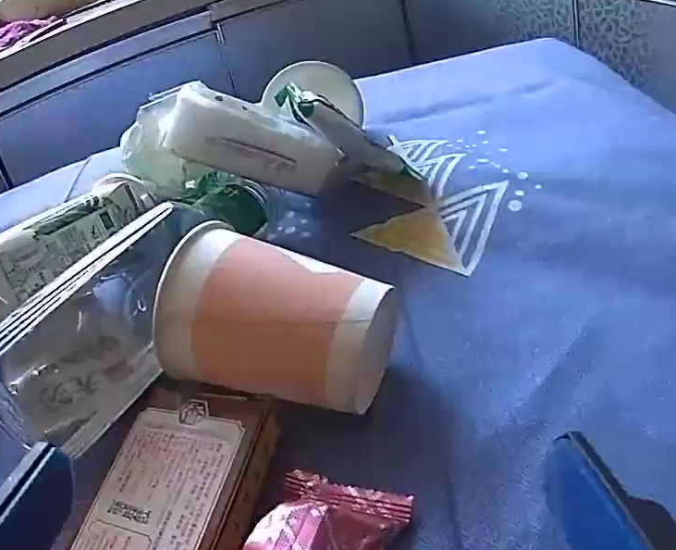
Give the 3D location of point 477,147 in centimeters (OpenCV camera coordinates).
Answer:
(9.1, -8.3, 35.7)

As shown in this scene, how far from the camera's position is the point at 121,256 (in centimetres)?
22.9

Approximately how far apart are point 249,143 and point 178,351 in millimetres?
127

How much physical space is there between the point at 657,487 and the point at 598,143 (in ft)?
0.754

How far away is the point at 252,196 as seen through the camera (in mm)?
313

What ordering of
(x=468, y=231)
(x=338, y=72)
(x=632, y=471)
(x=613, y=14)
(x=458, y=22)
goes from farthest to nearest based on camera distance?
(x=458, y=22) → (x=613, y=14) → (x=338, y=72) → (x=468, y=231) → (x=632, y=471)

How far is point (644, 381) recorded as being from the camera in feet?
0.699

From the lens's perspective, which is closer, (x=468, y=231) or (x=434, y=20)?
(x=468, y=231)

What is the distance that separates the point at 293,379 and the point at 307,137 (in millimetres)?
148

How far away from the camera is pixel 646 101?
0.377m

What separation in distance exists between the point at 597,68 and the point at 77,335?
1.499 feet

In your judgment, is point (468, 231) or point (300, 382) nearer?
point (300, 382)

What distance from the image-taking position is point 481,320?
0.851 feet

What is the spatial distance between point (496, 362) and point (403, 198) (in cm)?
12.8

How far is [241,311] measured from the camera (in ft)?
0.686

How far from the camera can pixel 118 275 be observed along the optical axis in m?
0.226

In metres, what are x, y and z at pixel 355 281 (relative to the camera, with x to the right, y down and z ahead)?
(0.007, 0.003, 0.216)

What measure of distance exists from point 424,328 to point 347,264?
67 mm

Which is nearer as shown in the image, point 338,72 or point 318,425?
point 318,425

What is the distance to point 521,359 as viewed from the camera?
237 millimetres

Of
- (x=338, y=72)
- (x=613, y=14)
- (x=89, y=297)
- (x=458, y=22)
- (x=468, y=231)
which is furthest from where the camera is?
(x=458, y=22)

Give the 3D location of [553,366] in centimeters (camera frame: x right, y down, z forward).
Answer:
(9.3, 3.9, 23.0)

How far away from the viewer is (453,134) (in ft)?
1.249
